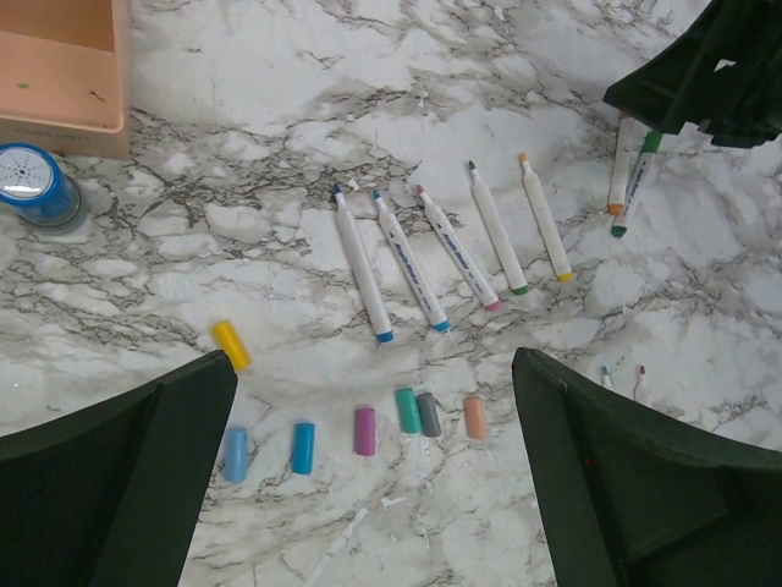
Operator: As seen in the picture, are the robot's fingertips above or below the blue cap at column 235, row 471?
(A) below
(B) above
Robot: B
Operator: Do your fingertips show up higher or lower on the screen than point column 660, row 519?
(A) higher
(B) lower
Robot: A
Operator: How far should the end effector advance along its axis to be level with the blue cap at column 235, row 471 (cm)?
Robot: 2.3 cm
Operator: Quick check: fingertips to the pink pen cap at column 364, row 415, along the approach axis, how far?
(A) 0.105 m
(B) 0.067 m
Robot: B
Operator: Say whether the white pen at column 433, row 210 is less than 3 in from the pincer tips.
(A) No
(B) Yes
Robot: A
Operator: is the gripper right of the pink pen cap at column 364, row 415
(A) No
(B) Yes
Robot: B
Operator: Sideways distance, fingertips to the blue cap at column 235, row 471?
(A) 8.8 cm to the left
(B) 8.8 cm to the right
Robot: A
